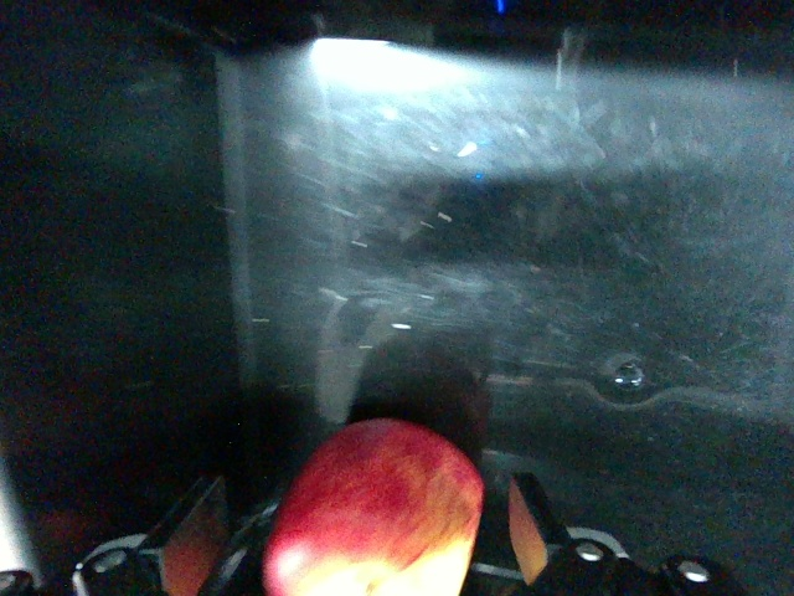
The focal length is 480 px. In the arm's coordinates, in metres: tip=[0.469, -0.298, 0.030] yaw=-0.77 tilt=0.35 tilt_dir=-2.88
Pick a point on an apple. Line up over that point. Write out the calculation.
Apple: at (379, 492)
Spot straight below the gripper: (370, 485)
Gap right in the picture ≈ 0.006 m
Gap up in the picture ≈ 0.008 m
Picture right, in the arm's axes = (cos(yaw), sin(yaw)) = (cos(-0.77), sin(-0.77)) = (0.718, -0.696)
Picture up, in the arm's axes = (-sin(yaw), cos(yaw)) = (0.696, 0.718)
Move = gap right × picture right + gap up × picture up = 0.006 × (0.718, -0.696) + 0.008 × (0.696, 0.718) = (0.010, 0.002) m
New position = tip + move = (0.469, -0.298) + (0.010, 0.002) = (0.479, -0.296) m
Distance to move = √(0.010² + 0.002²) = 0.010 m
Lined up to begin with (within 0.02 m)? 0.010 < 0.02, so yes
